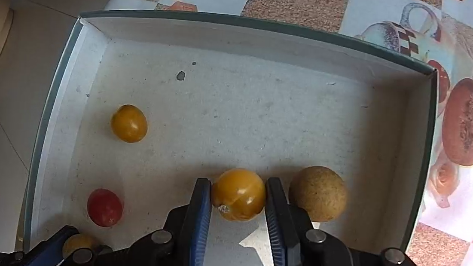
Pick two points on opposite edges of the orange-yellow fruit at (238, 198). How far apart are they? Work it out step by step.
True size: about 2.4 cm
Endpoints: (238, 168), (238, 221)
Apparent size = 221 - 168 = 53 px
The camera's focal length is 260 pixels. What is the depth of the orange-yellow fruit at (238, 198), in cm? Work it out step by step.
Distance = focal length * true size / apparent size = 260 * 2.4 / 53 = 11.8 cm
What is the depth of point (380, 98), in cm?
12.7
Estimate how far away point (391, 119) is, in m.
0.123
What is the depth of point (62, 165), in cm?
16.2
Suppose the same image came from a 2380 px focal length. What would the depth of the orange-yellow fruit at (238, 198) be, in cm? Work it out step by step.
Distance = focal length * true size / apparent size = 2380 * 2.4 / 53 = 107.8 cm
